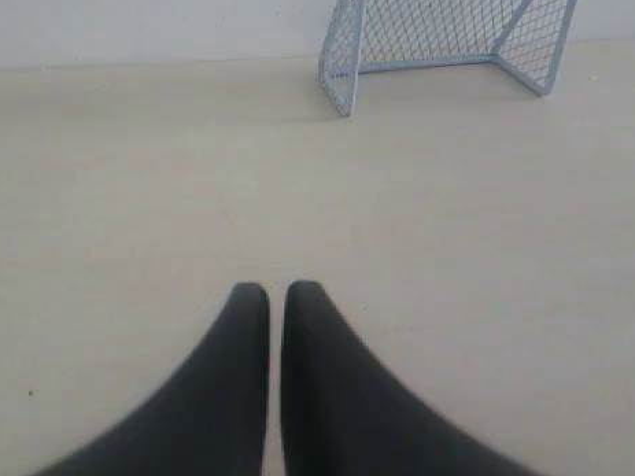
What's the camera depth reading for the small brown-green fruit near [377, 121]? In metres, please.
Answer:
I don't see a small brown-green fruit.
How far is the goal near [453, 22] from me, looking through this camera? In metres, please.
Answer:
The photo places the goal near [453, 22] at a depth of 0.675 metres.
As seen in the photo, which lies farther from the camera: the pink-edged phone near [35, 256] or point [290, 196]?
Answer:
No pink-edged phone in view, so I can't say.
